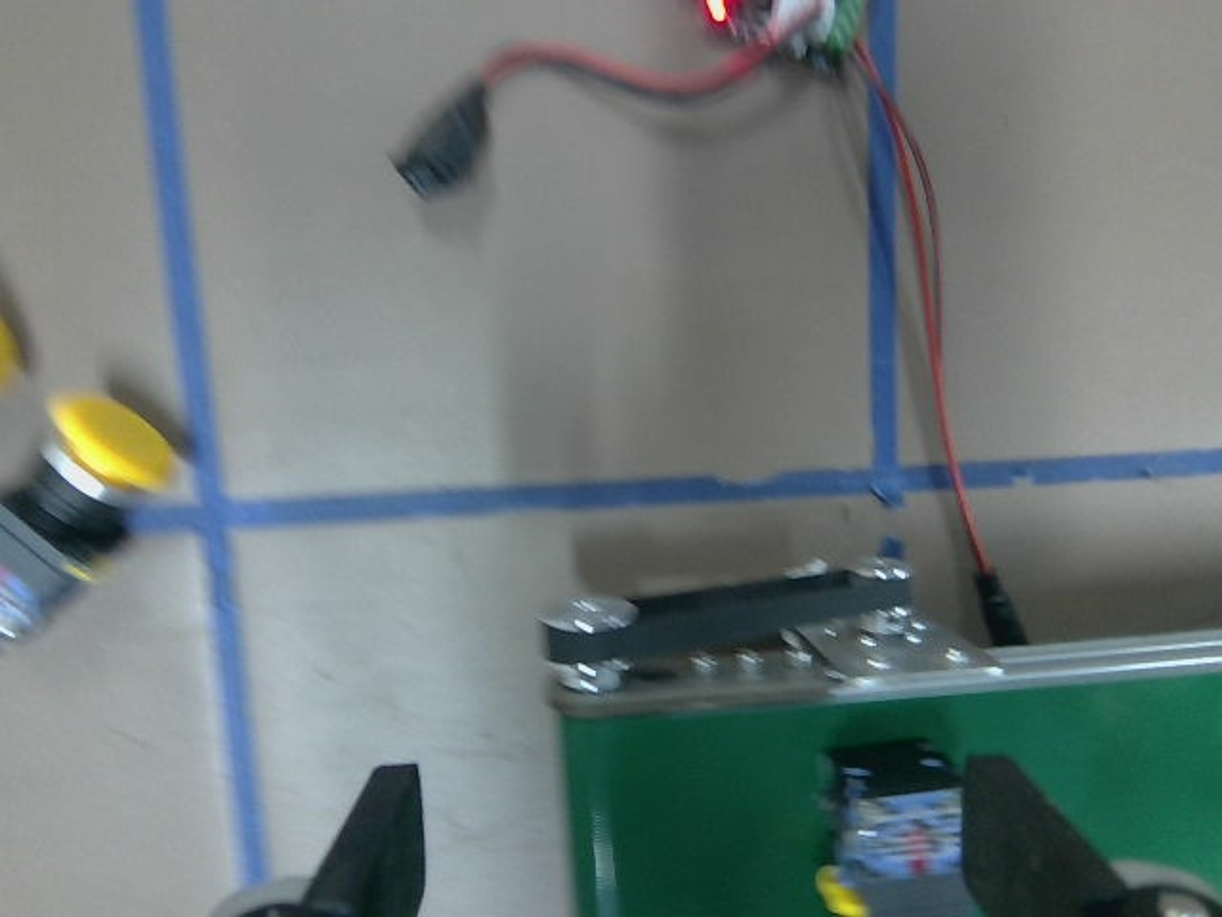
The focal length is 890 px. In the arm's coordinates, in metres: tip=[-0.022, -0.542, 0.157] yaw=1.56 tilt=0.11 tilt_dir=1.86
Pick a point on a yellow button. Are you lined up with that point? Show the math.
Yellow button: at (107, 438)
Spot straight below the gripper: (630, 639)
Gap right in the picture ≈ -0.156 m
Gap up in the picture ≈ 0.059 m
Picture right, in the arm's axes = (cos(yaw), sin(yaw)) = (cos(1.56), sin(1.56)) = (0.011, 1.000)
Picture up, in the arm's axes = (-sin(yaw), cos(yaw)) = (-1.000, 0.011)
Move = gap right · picture right + gap up · picture up = -0.156 · (0.011, 1.000) + 0.059 · (-1.000, 0.011) = (-0.061, -0.155) m
New position = tip + move = (-0.022, -0.542) + (-0.061, -0.155) = (-0.083, -0.697) m
Distance to move = √((-0.061)² + (-0.155)²) = 0.167 m
Lined up (within 0.02 m)? 0.167 ≥ 0.02, so no
